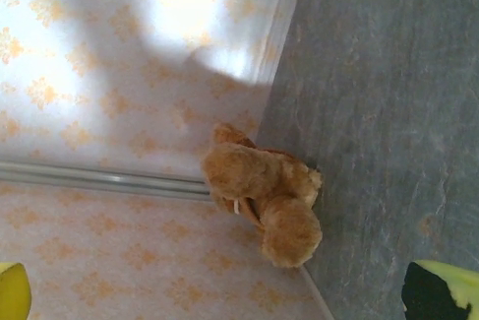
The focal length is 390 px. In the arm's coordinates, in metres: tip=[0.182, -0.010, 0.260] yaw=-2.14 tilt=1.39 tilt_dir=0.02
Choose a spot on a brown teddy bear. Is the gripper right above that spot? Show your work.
Brown teddy bear: at (264, 185)
Spot straight below the gripper: right of the picture
Gap right in the picture ≈ -0.295 m
Gap up in the picture ≈ 0.159 m
Picture right, in the arm's axes = (cos(yaw), sin(yaw)) = (cos(-2.14), sin(-2.14)) = (-0.539, -0.842)
Picture up, in the arm's axes = (-sin(yaw), cos(yaw)) = (0.842, -0.539)
Move = gap right × picture right + gap up × picture up = -0.295 × (-0.539, -0.842) + 0.159 × (0.842, -0.539) = (0.293, 0.163) m
New position = tip + move = (0.182, -0.010) + (0.293, 0.163) = (0.475, 0.153) m
Length of the move = √(0.293² + 0.163²) = 0.335 m
Lined up (within 0.02 m)? 0.335 ≥ 0.02, so no
